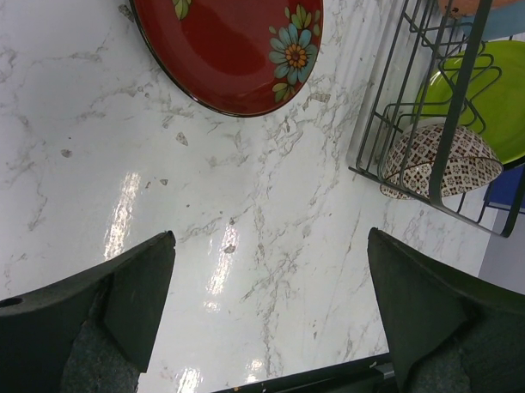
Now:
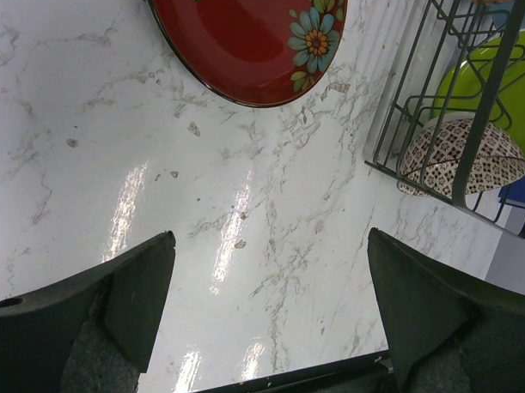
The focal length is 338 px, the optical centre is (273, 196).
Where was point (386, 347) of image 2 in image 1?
[381, 351]
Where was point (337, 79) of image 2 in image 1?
[317, 90]
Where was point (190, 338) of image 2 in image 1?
[183, 342]
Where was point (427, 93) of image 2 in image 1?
[403, 100]
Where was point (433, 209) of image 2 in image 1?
[419, 213]
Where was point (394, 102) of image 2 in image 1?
[374, 110]
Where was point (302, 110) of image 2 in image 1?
[285, 119]
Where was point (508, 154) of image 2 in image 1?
[480, 154]
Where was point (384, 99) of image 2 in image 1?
[364, 108]
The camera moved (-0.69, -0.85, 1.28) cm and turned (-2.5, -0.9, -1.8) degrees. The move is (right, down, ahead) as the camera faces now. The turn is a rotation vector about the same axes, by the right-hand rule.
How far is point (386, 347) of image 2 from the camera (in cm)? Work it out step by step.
In image 1: (381, 351)
Lens distortion: small
With the camera's turn undone = (381, 351) rotated by (2.5, 0.9, 1.8) degrees = (380, 338)
Disparity in y = 338 - 347 = -9 px, too small to triangulate
Depth ≈ 51.3 cm
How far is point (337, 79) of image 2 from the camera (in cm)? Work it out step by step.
In image 1: (317, 90)
Lens distortion: small
With the camera's turn undone = (317, 90) rotated by (2.5, 0.9, 1.8) degrees = (327, 75)
Disparity in x = 327 - 337 = -10 px
Pixels from centre = 327 - 273 = 54 px
Depth = (focal length · move right - pixels from centre · move ahead) / disparity = (338 · (-0.69) - 54 · 1.28) / (-10) = (-233.22 - 69.12) / (-10) = -302.34 / (-10) = 30.2 cm
